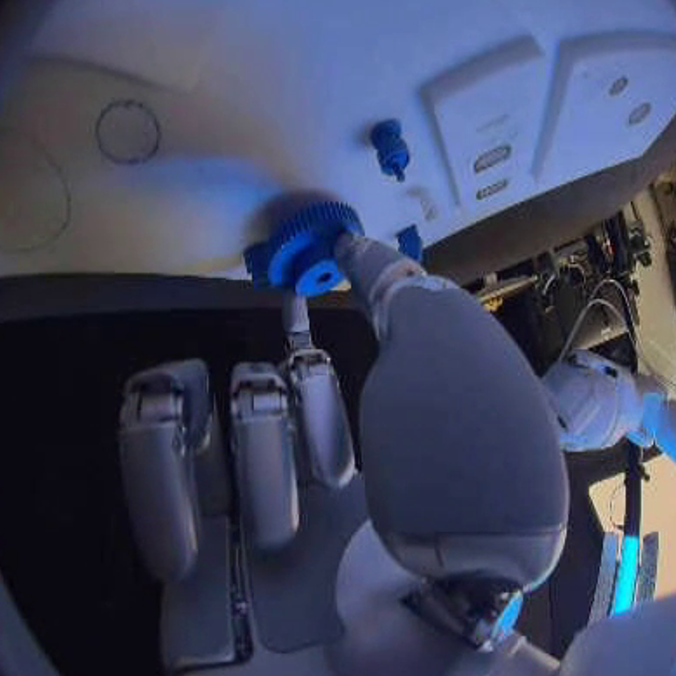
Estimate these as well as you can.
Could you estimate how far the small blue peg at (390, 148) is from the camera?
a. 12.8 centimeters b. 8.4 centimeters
b. 8.4 centimeters
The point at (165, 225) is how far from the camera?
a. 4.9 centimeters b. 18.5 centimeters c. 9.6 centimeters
c. 9.6 centimeters
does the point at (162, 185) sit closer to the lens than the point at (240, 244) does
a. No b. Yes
b. Yes
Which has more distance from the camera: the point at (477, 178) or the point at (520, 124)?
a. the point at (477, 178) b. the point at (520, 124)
a. the point at (477, 178)
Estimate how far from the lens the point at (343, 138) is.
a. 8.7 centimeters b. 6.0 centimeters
a. 8.7 centimeters
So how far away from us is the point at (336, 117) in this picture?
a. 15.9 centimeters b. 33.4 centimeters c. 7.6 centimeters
c. 7.6 centimeters
